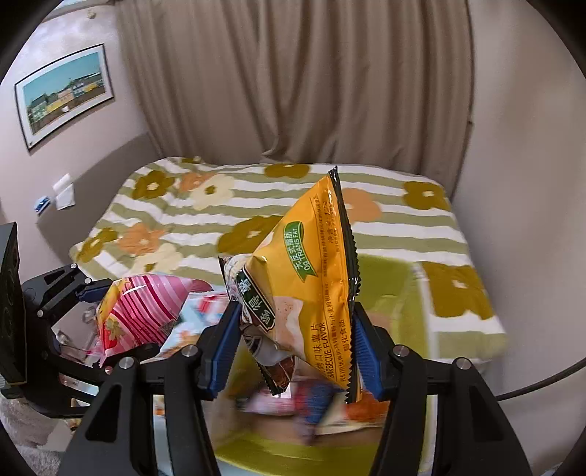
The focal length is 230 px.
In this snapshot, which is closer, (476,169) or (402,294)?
(402,294)

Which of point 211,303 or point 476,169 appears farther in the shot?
point 476,169

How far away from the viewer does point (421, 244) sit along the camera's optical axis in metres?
0.72

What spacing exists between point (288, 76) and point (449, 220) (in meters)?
1.07

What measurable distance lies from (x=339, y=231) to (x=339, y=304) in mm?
33

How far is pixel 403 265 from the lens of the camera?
1.067ft

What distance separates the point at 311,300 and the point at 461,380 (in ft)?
0.23

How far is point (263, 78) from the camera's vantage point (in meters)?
0.91

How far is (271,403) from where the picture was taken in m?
0.23

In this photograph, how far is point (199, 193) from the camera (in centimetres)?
114.3

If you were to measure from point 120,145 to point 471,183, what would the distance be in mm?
2214

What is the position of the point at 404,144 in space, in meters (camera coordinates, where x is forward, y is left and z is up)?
(1.117, -0.661, 0.627)

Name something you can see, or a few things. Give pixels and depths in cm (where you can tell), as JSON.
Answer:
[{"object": "orange barbecue chip bag", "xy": [311, 264], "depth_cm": 9.7}, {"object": "pink bag", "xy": [147, 307]}, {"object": "white-and-brown packet", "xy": [263, 351], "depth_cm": 11.7}, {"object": "box floor", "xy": [262, 424]}, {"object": "beige curtain", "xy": [293, 73], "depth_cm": 92.0}]

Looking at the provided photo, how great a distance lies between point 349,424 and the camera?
0.21 metres

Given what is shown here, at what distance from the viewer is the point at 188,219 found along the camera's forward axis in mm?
1009

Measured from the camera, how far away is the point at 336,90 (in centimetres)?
100.0

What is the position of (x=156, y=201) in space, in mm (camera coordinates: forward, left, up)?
(1085, 781, 273)

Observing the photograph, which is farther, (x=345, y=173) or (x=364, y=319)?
(x=345, y=173)
